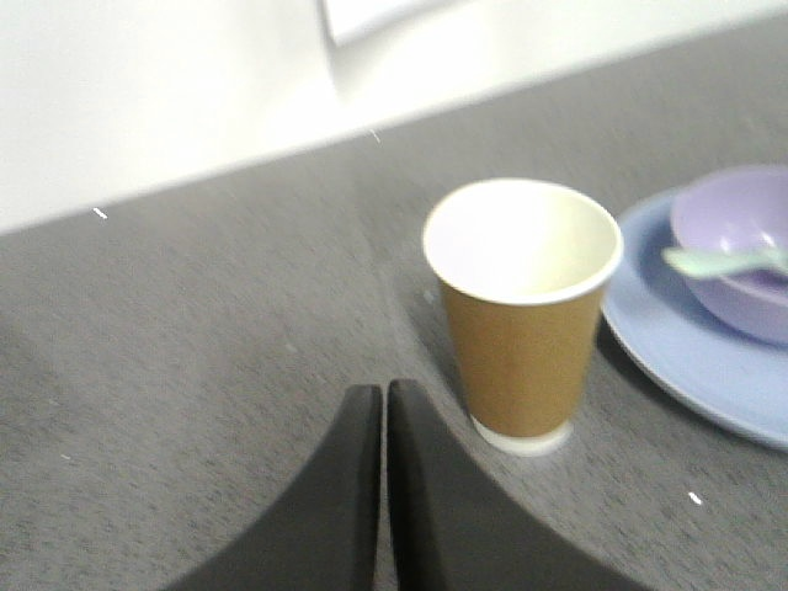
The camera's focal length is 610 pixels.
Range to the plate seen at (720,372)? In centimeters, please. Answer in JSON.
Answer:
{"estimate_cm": 34.6}
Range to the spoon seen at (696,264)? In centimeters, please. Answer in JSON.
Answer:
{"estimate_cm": 31.9}
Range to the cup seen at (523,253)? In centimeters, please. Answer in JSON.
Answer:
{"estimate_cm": 33.0}
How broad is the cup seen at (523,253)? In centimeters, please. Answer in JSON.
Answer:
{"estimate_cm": 7.4}
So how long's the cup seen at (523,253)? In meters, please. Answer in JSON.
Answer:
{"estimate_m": 0.136}
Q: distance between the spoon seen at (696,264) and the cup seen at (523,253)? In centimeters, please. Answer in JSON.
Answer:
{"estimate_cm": 8.7}
